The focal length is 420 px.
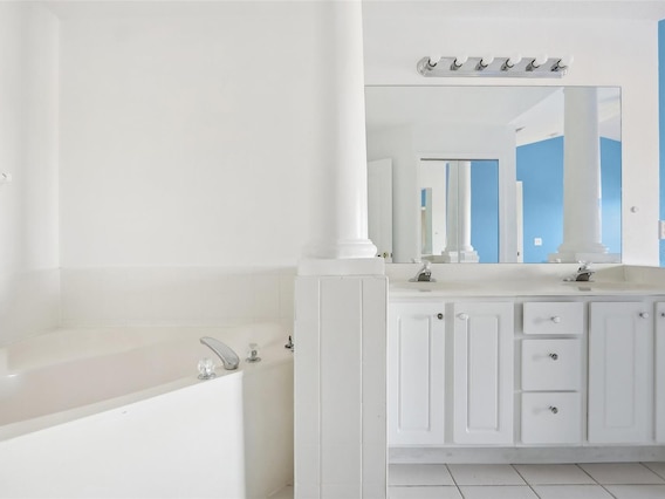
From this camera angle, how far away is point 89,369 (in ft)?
6.10

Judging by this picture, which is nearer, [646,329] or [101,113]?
[646,329]

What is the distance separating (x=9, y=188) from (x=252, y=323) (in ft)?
4.52

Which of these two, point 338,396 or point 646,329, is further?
point 646,329

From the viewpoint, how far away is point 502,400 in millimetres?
1816

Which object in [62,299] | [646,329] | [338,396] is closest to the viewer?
[338,396]

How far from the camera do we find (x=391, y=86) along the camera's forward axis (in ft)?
8.23

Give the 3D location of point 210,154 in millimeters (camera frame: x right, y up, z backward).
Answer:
(-704, 548, -2432)

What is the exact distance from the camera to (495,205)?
2449 mm

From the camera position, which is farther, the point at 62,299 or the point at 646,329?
the point at 62,299

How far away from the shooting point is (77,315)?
2406 millimetres

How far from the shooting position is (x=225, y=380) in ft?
4.74

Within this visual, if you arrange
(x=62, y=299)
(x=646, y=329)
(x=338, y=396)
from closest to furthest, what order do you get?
(x=338, y=396) < (x=646, y=329) < (x=62, y=299)

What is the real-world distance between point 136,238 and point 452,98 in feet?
6.57

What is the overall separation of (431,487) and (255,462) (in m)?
0.75

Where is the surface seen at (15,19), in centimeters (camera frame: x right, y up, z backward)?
(-158, 115, -211)

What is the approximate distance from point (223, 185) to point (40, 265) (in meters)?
1.06

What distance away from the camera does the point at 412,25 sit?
251 centimetres

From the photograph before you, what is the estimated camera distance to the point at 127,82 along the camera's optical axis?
242 cm

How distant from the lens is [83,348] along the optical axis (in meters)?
2.00

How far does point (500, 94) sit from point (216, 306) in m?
2.06

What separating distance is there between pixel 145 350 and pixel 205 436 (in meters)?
0.81

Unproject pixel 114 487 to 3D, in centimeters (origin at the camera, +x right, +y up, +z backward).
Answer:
(-60, -66, -116)
